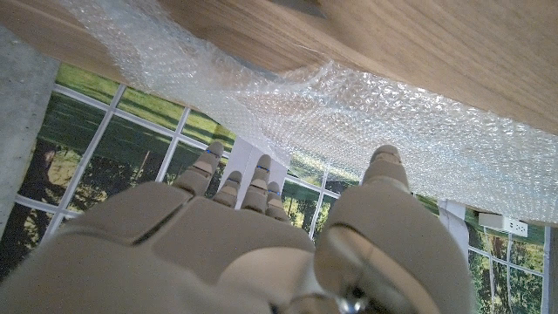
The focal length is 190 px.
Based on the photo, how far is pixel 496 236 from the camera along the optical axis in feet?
2.47

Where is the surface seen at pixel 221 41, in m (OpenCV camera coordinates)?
(-0.064, -0.118, 0.202)

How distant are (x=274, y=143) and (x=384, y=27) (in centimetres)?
34.7

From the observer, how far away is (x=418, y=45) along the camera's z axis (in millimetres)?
151

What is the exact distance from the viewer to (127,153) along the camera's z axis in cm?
40.5

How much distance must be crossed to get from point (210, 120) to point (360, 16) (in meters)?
0.40

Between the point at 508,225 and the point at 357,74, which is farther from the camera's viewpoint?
the point at 508,225

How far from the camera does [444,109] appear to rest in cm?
20.9

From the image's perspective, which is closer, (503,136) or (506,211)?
(503,136)

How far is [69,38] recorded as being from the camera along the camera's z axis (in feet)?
0.92

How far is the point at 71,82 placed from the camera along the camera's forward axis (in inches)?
15.17

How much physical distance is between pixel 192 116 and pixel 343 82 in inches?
14.56

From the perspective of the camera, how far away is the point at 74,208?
36.8 cm

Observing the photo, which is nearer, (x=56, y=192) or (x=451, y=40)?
(x=451, y=40)

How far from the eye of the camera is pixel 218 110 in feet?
1.18

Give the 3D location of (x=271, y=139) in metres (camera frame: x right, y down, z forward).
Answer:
(-0.027, -0.052, 0.464)

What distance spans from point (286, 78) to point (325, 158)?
341 mm

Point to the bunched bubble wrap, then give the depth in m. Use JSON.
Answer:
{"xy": [350, 104], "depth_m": 0.233}
